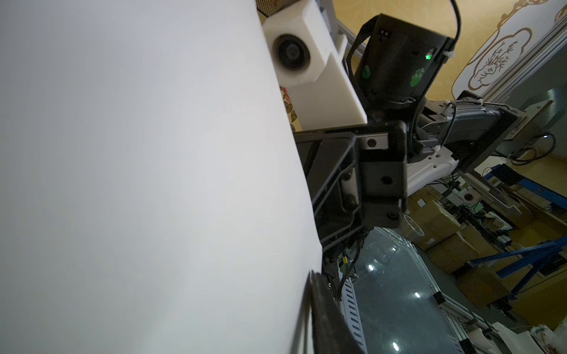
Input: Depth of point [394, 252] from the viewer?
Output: around 71.0 cm
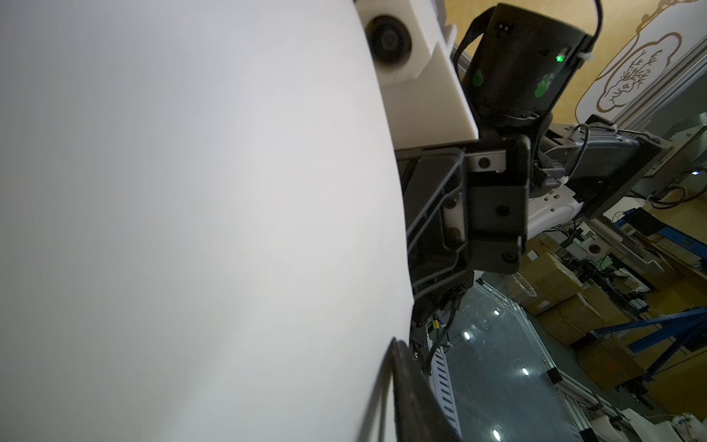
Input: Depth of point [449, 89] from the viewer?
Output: around 10.3 cm
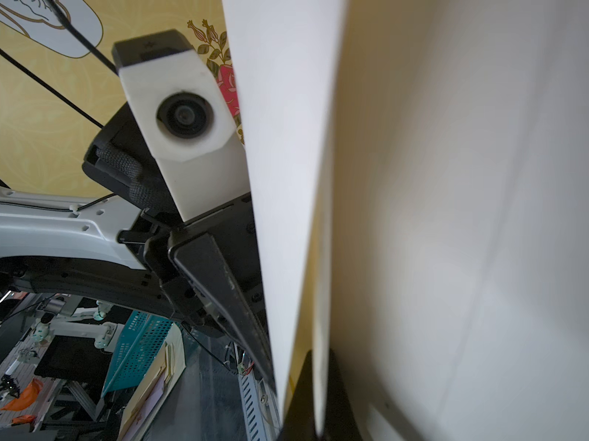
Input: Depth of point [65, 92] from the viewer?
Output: around 51.5 cm
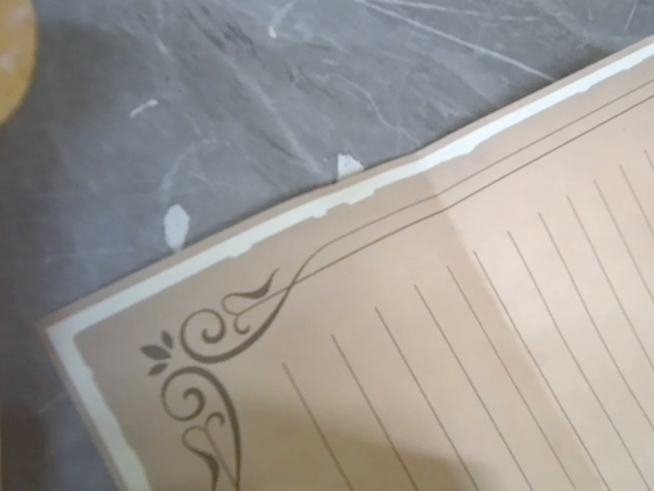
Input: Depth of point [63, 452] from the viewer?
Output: around 9.8 cm
